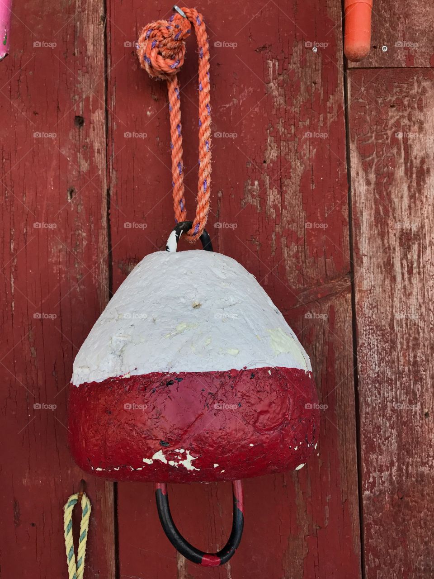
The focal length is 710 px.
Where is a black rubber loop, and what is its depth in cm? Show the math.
Position in the image: (190, 548)
Opposite edges: (158, 515), (241, 539)
Span in the image = sqrt((241 - 158)**2 + (539 - 515)**2) = 86 px
Actual span ~ 7.3 cm
Depth = focal length * actual span / span in the image = 710 * 7.3 / 86 = 60.3 cm
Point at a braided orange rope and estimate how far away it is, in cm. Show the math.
Position in the image: (167, 67)
Opposite edges: (173, 8), (200, 235)
Span in the image = sqrt((200 - 173)**2 + (235 - 8)**2) = 229 px
Actual span ~ 22.9 cm
Depth = focal length * actual span / span in the image = 710 * 22.9 / 229 = 71.0 cm
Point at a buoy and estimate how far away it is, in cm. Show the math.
Position in the image: (190, 355)
Opposite edges: (177, 11), (202, 562)
Span in the image = sqrt((202 - 177)**2 + (562 - 11)**2) = 552 px
Actual span ~ 46.4 cm
Depth = focal length * actual span / span in the image = 710 * 46.4 / 552 = 59.7 cm
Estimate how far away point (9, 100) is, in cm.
76.7
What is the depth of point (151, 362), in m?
0.585
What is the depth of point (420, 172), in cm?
76.9
